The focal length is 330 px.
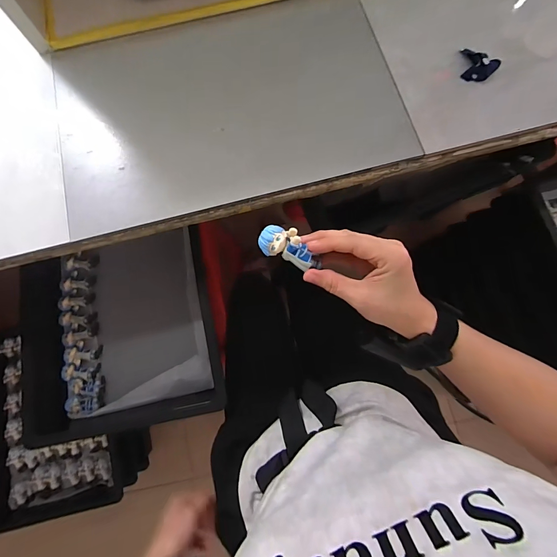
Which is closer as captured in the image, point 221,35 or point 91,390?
point 221,35

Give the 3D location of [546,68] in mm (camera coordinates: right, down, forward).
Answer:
(305, -244, 376)

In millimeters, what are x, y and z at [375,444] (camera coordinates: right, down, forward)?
(83, 144, 316)

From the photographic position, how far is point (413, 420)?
0.446 metres

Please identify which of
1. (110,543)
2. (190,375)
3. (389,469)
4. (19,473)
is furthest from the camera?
(110,543)

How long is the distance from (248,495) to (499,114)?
0.535 metres

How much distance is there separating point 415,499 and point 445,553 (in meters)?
0.033

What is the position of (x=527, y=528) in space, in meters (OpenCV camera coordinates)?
(0.140, 0.139, 0.215)

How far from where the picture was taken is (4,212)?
34.4 centimetres

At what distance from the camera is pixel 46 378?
0.547m

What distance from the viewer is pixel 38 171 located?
0.350 metres

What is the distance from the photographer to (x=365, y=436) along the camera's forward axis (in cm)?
33.4

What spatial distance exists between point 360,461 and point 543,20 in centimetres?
50.2

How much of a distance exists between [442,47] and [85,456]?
1.066 m

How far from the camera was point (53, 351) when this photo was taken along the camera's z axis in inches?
22.24

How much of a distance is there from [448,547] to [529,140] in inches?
15.56

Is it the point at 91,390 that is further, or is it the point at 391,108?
the point at 91,390

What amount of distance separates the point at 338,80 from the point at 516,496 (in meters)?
0.408

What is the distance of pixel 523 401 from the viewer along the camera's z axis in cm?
30.9

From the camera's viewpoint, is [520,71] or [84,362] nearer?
[520,71]

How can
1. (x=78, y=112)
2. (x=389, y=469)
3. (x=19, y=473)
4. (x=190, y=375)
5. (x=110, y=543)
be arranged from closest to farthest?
(x=389, y=469) < (x=78, y=112) < (x=190, y=375) < (x=19, y=473) < (x=110, y=543)

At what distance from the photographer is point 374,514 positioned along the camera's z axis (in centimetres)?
24.9

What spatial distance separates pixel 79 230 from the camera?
34.2 centimetres
